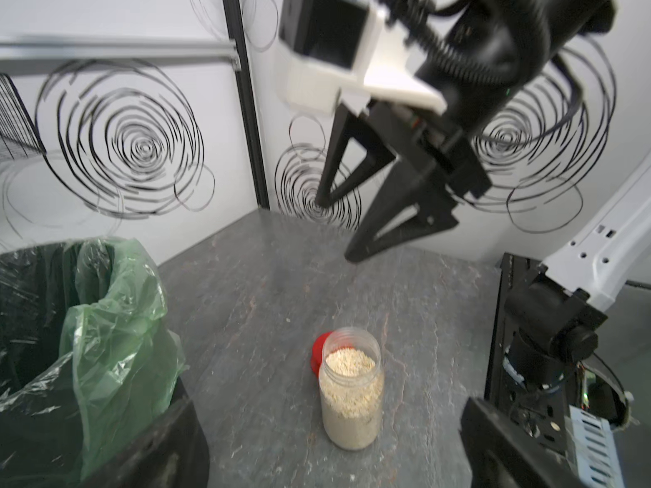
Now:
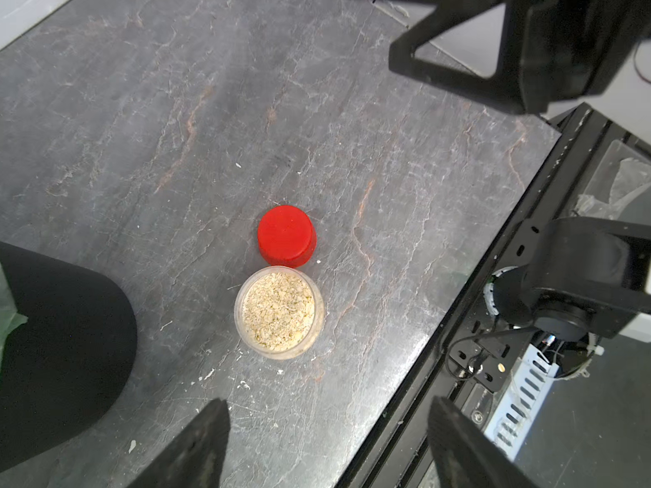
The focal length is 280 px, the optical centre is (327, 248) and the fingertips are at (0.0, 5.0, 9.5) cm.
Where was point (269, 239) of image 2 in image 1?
[322, 355]
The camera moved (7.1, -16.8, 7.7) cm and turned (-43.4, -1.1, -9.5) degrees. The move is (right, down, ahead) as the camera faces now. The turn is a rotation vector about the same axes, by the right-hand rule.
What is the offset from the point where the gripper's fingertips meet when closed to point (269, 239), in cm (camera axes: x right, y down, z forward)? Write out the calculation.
Match in image 1: (322, 355)
Lens distortion: small, but non-square pixels can throw off triangulation
Estimated depth ≈ 32.4 cm
Right of the camera = (x - centre x) · depth / focal length = (269 - 327) · 32.4 / 280 = -6.7 cm
Down from the camera = (y - centre y) · depth / focal length = (239 - 248) · 32.4 / 280 = -1.0 cm
From the fingertips = (right, down, depth) - fingertips = (-6.7, -1.0, 32.4) - (0.0, 5.0, 9.5) = (-6.7, -6.0, 22.9) cm
Would closing now pinch that exact spot? no
